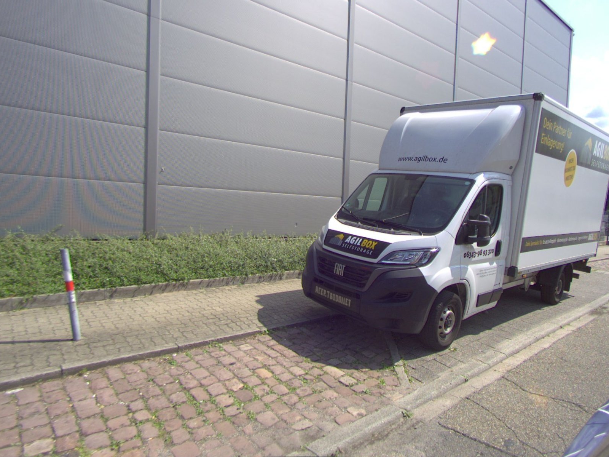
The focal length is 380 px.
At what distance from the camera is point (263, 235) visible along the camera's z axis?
8512 mm

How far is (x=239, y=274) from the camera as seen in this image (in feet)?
21.6

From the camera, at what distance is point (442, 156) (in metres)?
5.11

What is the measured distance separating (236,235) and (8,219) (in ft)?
12.5

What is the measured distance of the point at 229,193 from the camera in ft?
26.7

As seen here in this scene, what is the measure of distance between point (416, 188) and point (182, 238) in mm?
4515

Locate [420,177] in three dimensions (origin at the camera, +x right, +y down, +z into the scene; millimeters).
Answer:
(1615, -678, 5229)

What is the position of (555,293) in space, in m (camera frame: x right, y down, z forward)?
(4.55, 1.12, 6.83)

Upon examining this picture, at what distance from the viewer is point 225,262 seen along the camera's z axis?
6.79 meters

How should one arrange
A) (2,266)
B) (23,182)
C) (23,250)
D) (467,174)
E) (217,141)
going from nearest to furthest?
(467,174) → (2,266) → (23,250) → (23,182) → (217,141)

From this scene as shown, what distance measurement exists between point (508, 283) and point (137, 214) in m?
6.60

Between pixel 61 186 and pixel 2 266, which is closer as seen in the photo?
pixel 2 266

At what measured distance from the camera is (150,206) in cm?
716

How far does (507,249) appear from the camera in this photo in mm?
5112

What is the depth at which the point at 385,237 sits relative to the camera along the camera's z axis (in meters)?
4.43

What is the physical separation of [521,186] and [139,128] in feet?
21.1

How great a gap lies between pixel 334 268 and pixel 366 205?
1.70 m

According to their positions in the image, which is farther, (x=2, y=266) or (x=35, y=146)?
(x=35, y=146)

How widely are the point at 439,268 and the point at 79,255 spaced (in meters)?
5.06

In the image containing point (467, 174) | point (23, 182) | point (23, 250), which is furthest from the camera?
point (23, 182)

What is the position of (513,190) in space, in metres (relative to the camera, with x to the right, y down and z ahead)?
(2.91, -0.50, 5.21)

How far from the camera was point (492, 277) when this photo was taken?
16.1ft

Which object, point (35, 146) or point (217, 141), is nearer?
point (35, 146)
